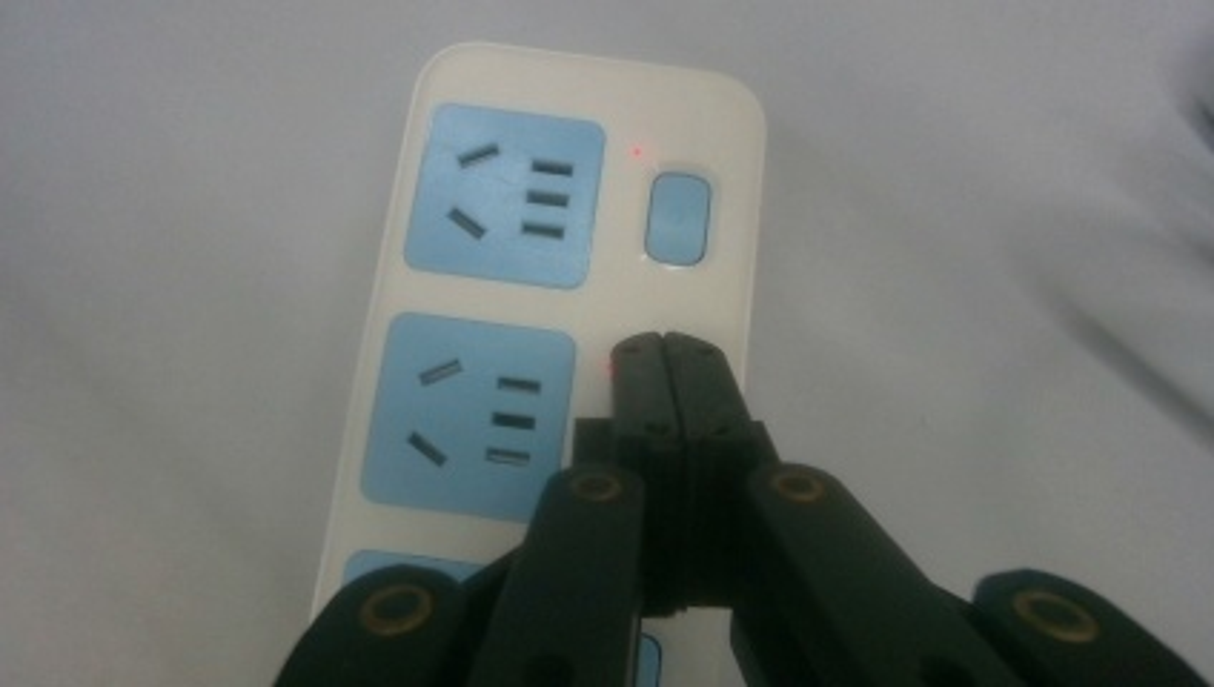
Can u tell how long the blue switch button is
roughly 0.019 meters

